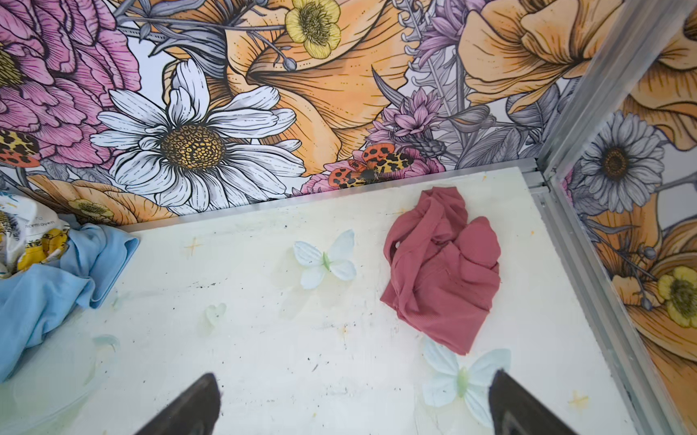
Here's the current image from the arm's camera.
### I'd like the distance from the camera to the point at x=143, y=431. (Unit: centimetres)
6.7 centimetres

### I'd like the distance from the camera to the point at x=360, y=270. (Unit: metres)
0.417 metres

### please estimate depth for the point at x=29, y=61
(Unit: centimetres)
31.7 centimetres

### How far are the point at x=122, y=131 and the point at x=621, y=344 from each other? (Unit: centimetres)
71.6 centimetres

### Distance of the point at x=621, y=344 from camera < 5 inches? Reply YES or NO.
NO

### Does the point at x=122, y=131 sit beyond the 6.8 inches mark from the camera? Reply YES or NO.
YES

